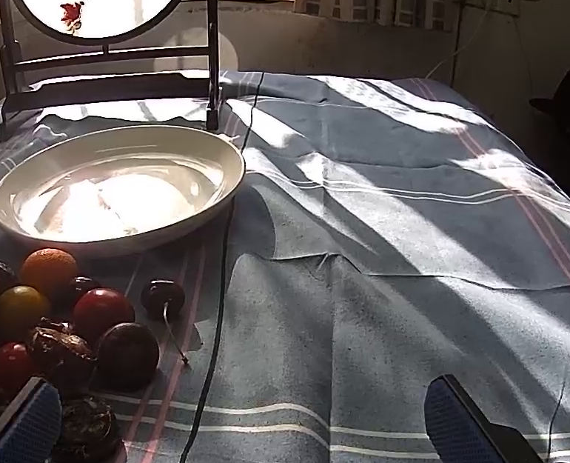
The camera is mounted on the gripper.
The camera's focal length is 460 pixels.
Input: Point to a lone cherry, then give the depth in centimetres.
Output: (163,296), 29.5 centimetres
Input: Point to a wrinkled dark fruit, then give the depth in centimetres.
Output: (86,431), 19.9 centimetres
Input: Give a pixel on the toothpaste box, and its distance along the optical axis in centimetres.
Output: no toothpaste box in this image
